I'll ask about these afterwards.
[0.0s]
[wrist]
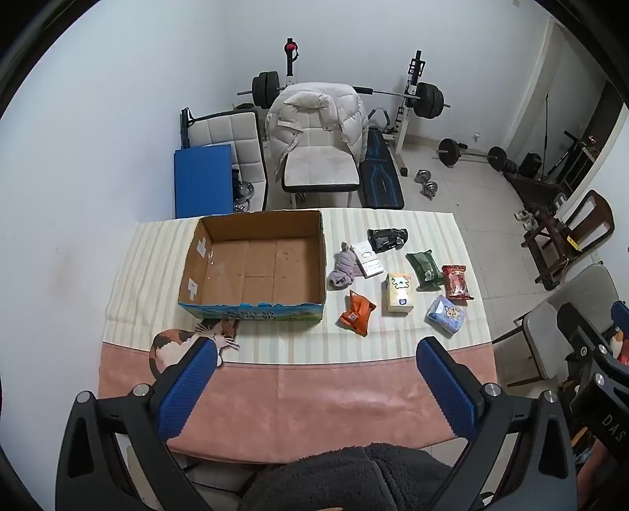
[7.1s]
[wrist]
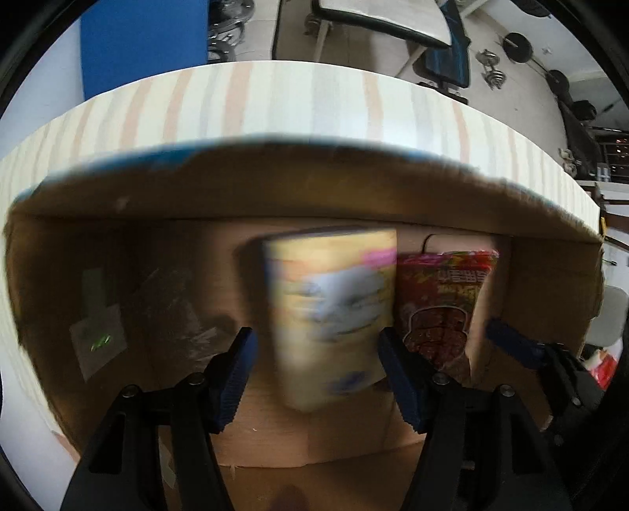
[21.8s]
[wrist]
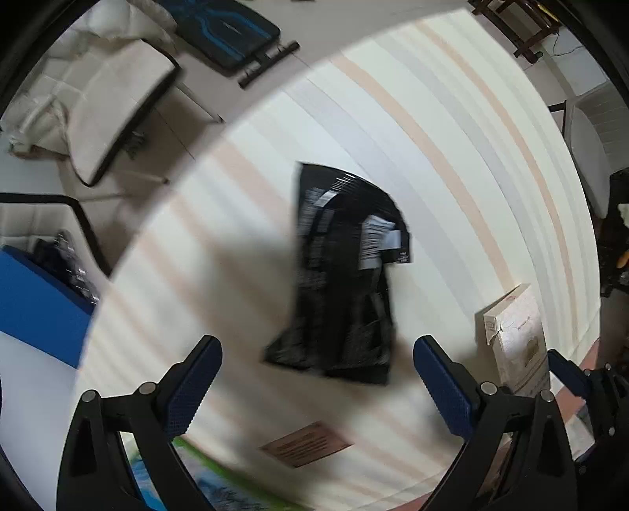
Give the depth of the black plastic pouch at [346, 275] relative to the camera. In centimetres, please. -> 12.0 cm
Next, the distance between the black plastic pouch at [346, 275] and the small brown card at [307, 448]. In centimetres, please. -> 15.2 cm
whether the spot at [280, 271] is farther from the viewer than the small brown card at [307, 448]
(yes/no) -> no
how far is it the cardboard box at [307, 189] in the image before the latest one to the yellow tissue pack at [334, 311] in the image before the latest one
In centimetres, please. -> 5.0 cm
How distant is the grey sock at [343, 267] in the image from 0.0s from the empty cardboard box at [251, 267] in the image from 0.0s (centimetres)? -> 24.0 cm
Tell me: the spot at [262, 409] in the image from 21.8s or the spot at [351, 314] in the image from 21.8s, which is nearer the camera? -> the spot at [351, 314] in the image from 21.8s
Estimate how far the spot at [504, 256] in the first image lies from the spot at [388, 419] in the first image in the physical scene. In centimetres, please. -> 176.6 cm
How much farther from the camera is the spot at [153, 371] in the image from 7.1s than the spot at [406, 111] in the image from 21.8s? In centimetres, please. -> 2.8 cm
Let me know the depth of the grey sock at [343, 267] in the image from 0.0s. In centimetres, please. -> 60.4 cm
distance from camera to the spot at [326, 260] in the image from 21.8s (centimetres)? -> 12.0 cm
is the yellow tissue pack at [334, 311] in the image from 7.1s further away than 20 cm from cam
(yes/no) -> no
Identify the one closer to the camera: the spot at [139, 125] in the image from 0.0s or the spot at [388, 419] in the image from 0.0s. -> the spot at [388, 419] in the image from 0.0s
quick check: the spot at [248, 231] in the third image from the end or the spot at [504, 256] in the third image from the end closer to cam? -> the spot at [248, 231] in the third image from the end
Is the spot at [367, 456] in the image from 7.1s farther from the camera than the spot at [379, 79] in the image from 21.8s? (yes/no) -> yes
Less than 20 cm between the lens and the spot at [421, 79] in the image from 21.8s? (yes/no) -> yes
